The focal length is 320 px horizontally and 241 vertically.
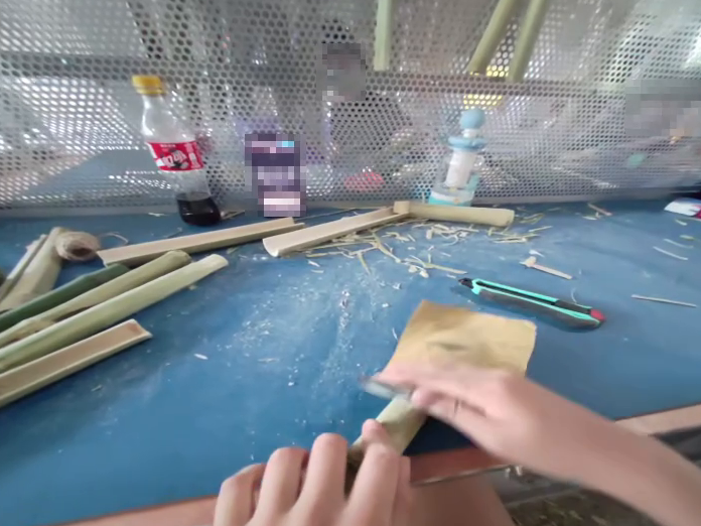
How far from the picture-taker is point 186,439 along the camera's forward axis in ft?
0.68

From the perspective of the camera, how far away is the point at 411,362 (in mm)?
247

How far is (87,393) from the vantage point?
0.24m

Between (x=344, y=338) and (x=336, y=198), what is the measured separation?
1.398 ft

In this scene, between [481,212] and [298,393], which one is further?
[481,212]

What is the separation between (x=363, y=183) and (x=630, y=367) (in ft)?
1.82

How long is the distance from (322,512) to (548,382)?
0.23 m

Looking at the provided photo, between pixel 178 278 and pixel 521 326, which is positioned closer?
pixel 521 326

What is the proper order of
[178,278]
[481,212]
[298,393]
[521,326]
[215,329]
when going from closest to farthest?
[298,393], [521,326], [215,329], [178,278], [481,212]

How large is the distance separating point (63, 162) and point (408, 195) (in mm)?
886

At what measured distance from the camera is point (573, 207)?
690 millimetres

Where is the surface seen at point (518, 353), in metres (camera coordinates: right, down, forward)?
(0.148, 0.105, 0.264)

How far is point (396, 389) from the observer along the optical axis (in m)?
0.20

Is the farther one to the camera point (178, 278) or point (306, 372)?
point (178, 278)

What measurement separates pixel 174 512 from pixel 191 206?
1.669ft

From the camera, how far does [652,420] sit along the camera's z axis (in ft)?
0.74

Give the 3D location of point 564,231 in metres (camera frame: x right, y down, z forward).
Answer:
(0.378, -0.073, 0.566)

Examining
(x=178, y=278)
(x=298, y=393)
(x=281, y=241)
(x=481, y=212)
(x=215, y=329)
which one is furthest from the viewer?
(x=481, y=212)

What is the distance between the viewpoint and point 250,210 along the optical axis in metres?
0.56

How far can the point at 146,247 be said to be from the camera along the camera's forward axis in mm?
433

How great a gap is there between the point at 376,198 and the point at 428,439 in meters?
0.55

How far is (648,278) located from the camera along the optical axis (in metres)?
0.42

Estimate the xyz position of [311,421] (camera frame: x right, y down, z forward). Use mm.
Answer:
(-29, 157, 220)
